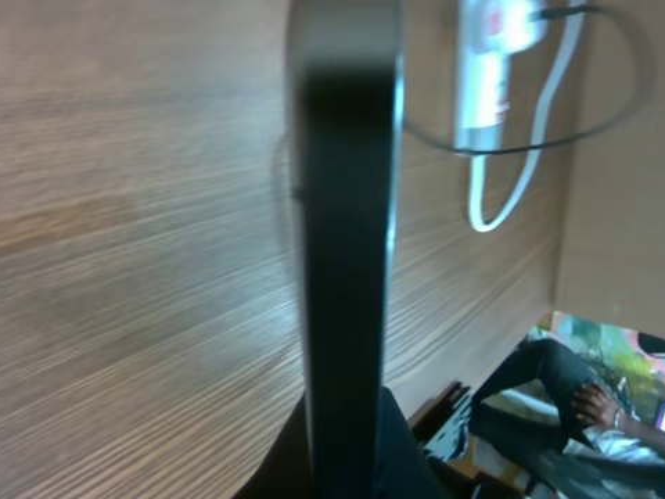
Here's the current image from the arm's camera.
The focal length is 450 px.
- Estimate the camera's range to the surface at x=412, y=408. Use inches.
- 20.9 in
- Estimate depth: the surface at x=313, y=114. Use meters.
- 0.042 m
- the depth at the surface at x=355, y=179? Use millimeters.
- 44 mm
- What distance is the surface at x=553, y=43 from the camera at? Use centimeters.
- 59.7 cm
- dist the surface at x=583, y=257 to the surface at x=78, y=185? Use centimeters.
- 83.7 cm
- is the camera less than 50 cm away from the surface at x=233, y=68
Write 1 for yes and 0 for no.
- 1
